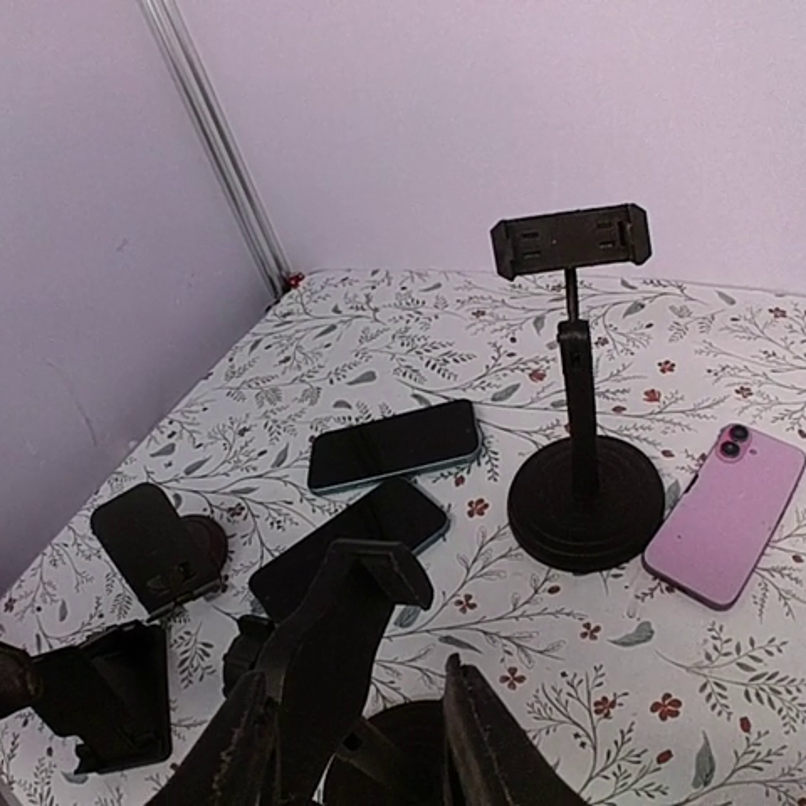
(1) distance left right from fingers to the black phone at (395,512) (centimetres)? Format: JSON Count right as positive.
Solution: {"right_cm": 3.3}
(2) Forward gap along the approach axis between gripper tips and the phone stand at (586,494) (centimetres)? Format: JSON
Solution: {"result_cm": 23.3}
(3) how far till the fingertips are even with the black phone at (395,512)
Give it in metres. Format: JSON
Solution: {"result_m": 0.280}
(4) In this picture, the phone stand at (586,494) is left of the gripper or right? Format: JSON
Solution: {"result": "right"}
